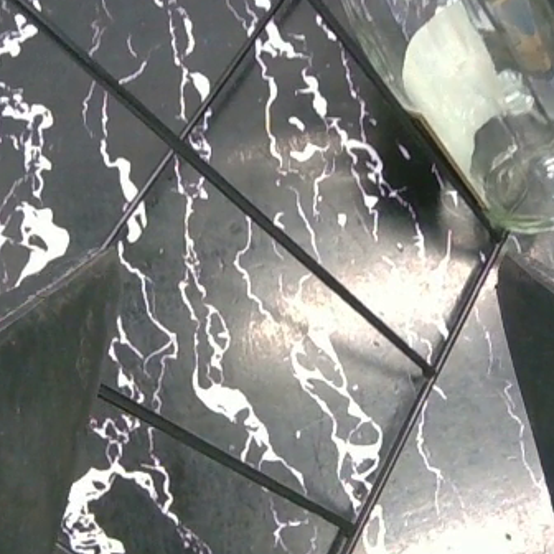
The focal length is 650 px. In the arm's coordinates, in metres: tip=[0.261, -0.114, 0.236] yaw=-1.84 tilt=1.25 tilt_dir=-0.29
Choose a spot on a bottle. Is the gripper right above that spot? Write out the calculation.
Bottle: pixel (449, 14)
Going straight down, the gripper lands at: (283, 369)
Gap right in the picture ≈ 0.063 m
Gap up in the picture ≈ 0.133 m
Picture right, in the arm's axes = (cos(yaw), sin(yaw)) = (cos(-1.84), sin(-1.84)) = (-0.266, -0.964)
Picture up, in the arm's axes = (-sin(yaw), cos(yaw)) = (0.964, -0.266)
Move = gap right · picture right + gap up · picture up = 0.063 · (-0.266, -0.964) + 0.133 · (0.964, -0.266) = (0.111, -0.096) m
Goal = tip + move = (0.261, -0.114) + (0.111, -0.096) = (0.372, -0.210) m
Length of the move = √(0.111² + (-0.096)²) = 0.147 m
Lined up (within 0.02 m)? 0.147 ≥ 0.02, so no
